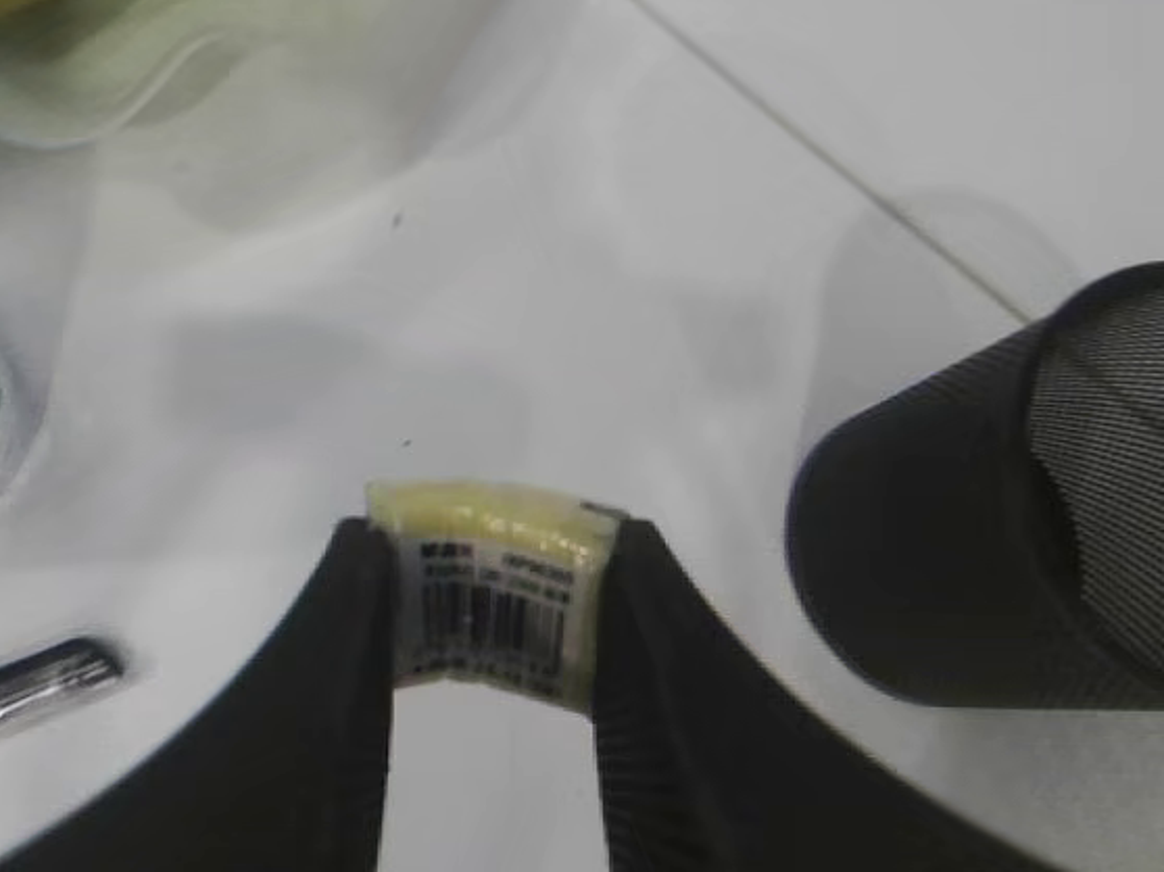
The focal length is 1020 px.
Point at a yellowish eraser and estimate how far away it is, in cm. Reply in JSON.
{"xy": [493, 591], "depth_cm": 11.1}
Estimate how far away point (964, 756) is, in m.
0.260
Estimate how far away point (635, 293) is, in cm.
29.1
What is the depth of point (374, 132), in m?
0.296
